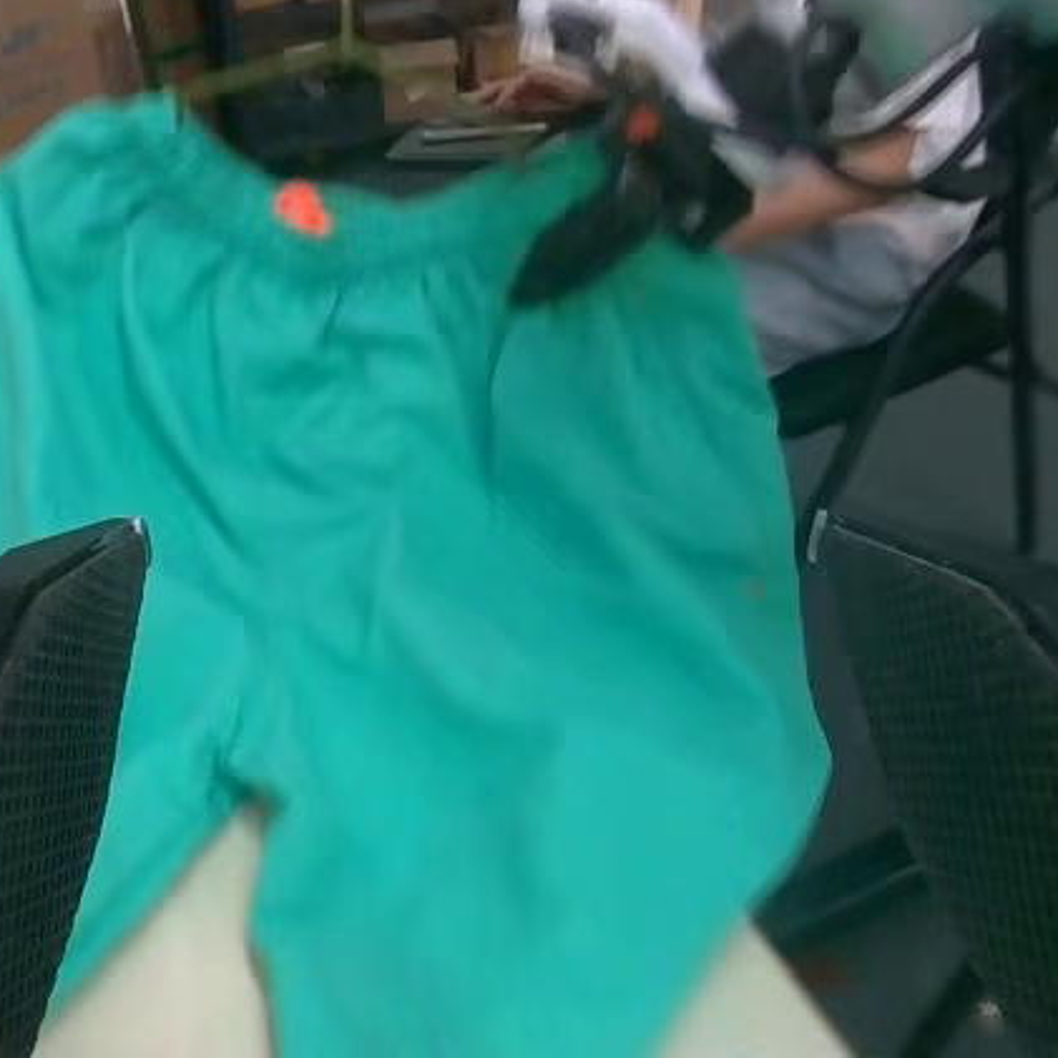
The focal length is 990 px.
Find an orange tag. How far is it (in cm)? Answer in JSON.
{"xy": [300, 209], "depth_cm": 41.8}
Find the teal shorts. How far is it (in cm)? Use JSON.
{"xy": [468, 619], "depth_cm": 34.6}
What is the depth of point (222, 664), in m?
0.33
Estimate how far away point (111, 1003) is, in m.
0.25
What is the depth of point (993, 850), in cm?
7.5
